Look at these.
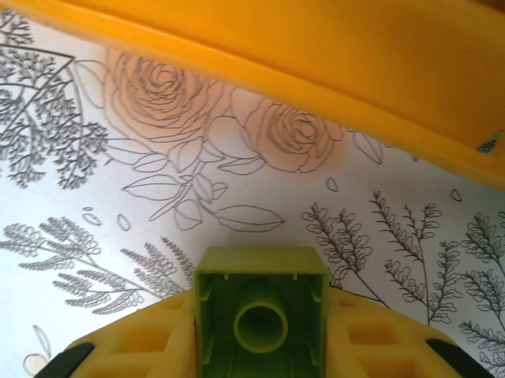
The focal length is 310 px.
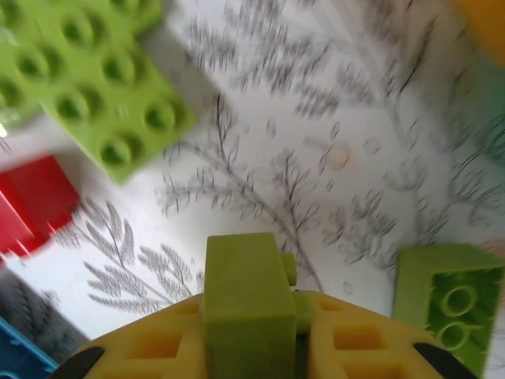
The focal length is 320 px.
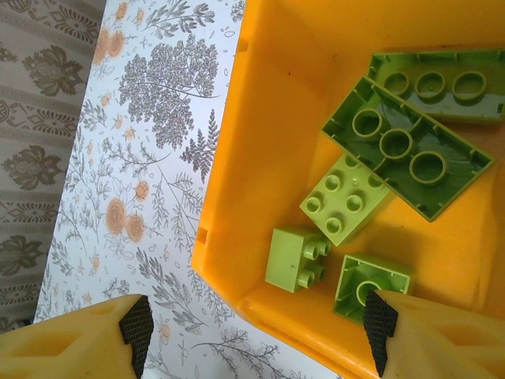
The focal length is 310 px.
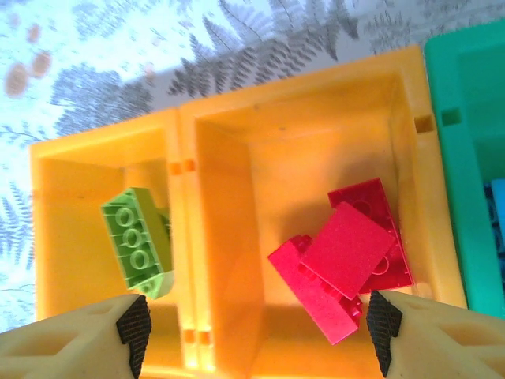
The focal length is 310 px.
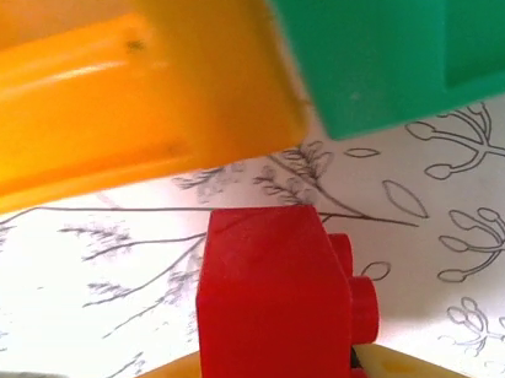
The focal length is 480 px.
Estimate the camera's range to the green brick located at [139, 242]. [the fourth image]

21.1 cm.

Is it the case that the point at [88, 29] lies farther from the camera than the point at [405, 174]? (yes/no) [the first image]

No.

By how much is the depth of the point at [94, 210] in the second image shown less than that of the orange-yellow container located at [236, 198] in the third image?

3.2 cm.

